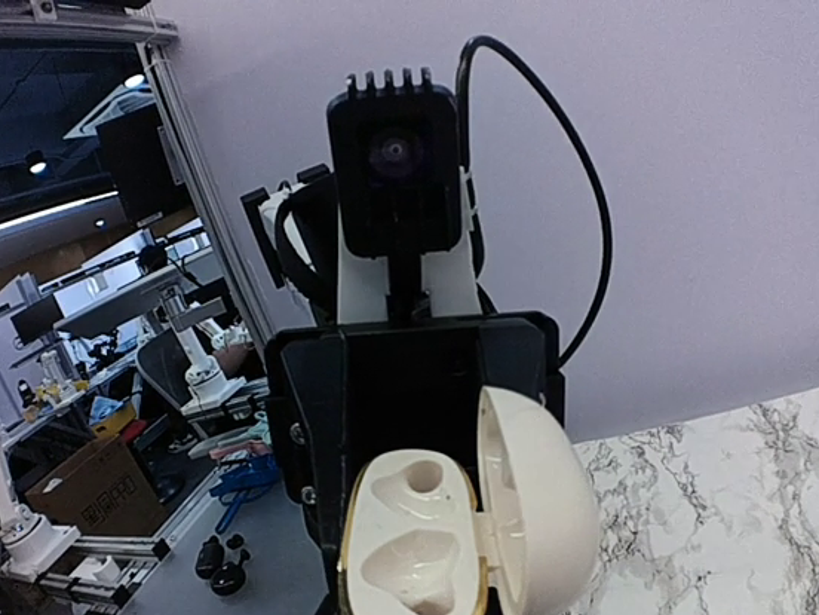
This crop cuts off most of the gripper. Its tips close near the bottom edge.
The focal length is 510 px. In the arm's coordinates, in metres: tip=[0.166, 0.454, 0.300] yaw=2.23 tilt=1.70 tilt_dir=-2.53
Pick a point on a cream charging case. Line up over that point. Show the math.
Cream charging case: pixel (423, 557)
Going straight down, the gripper lands at: (414, 612)
Offset right in the image ~ 0.009 m
Offset up in the image ~ -0.012 m (measured in the arm's xy plane; from this camera angle, the point appears above the landing spot)
Image right, in the arm's axes = (cos(yaw), sin(yaw)) = (cos(2.23), sin(2.23)) = (-0.612, 0.790)
Image up, in the arm's axes = (-sin(yaw), cos(yaw)) = (-0.790, -0.612)
Move = offset right * image right + offset up * image up = 0.009 * (-0.612, 0.790) + (-0.012) * (-0.790, -0.612) = (0.004, 0.014) m
Goal = tip + move = (0.166, 0.454) + (0.004, 0.014) = (0.170, 0.468) m
Distance to move = sqrt(0.004**2 + 0.014**2) = 0.015 m
Already lined up (within 0.02 m)? 0.015 < 0.02, so yes
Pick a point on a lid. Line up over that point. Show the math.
Lid: pixel (537, 496)
Going straight down, the gripper lands at: (414, 612)
Offset right in the image ~ 0.028 m
Offset up in the image ~ -0.011 m (measured in the arm's xy plane; from this camera angle, the point appears above the landing spot)
Image right, in the arm's axes = (cos(yaw), sin(yaw)) = (cos(2.23), sin(2.23)) = (-0.612, 0.790)
Image up, in the arm's axes = (-sin(yaw), cos(yaw)) = (-0.790, -0.612)
Move = offset right * image right + offset up * image up = 0.028 * (-0.612, 0.790) + (-0.011) * (-0.790, -0.612) = (-0.008, 0.029) m
Goal = tip + move = (0.166, 0.454) + (-0.008, 0.029) = (0.158, 0.483) m
Distance to move = sqrt((-0.008)**2 + 0.029**2) = 0.030 m
Already lined up (within 0.02 m)? 0.030 >= 0.02, so no
